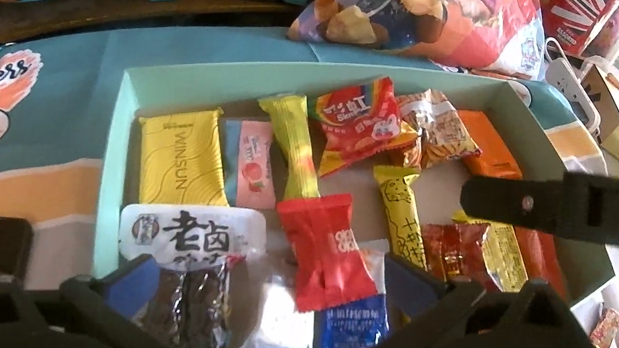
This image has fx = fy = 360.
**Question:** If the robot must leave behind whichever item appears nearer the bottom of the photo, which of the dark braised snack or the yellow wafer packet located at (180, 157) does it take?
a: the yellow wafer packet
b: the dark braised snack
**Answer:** a: the yellow wafer packet

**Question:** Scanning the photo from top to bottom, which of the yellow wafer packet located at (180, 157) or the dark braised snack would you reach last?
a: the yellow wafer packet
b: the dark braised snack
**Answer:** b: the dark braised snack

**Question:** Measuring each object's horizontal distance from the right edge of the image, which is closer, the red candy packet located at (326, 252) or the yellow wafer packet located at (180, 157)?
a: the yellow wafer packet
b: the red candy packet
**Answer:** b: the red candy packet

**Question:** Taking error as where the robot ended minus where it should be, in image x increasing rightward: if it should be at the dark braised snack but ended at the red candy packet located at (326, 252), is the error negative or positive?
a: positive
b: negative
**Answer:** a: positive

